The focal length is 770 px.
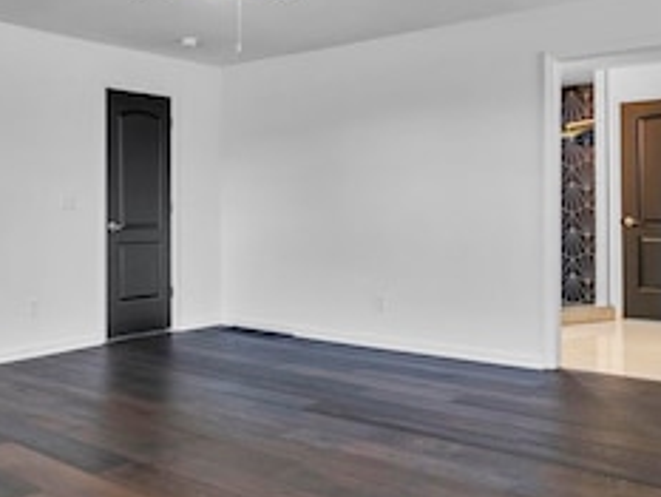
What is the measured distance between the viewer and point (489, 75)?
578 centimetres

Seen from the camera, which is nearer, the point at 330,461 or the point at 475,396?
the point at 330,461

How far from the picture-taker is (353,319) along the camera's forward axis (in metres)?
6.47

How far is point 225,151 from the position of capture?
712 centimetres

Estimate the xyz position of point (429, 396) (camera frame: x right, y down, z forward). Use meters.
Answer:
(0.50, 0.83, 4.77)

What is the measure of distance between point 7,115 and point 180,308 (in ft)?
7.95

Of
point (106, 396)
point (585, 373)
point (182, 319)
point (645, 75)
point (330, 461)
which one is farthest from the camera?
point (645, 75)

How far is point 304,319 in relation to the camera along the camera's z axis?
6.71m

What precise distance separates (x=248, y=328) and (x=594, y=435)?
3.44 meters

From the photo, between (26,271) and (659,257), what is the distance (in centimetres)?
623

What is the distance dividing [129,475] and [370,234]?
3.59 meters

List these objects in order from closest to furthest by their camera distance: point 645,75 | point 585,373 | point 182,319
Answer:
point 585,373 → point 182,319 → point 645,75

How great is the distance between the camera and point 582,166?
9.05 m

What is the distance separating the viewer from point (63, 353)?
551 centimetres

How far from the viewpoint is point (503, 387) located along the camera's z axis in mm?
5095

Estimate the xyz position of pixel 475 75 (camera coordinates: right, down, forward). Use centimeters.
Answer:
(94, -123, 583)

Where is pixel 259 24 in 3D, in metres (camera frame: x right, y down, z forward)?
(-0.52, -1.59, 5.46)

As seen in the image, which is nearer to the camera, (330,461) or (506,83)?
(330,461)

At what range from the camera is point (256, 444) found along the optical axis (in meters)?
3.64

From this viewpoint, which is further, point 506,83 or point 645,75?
point 645,75

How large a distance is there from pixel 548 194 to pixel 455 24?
1357mm

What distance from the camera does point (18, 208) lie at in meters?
5.24

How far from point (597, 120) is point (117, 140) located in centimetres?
511
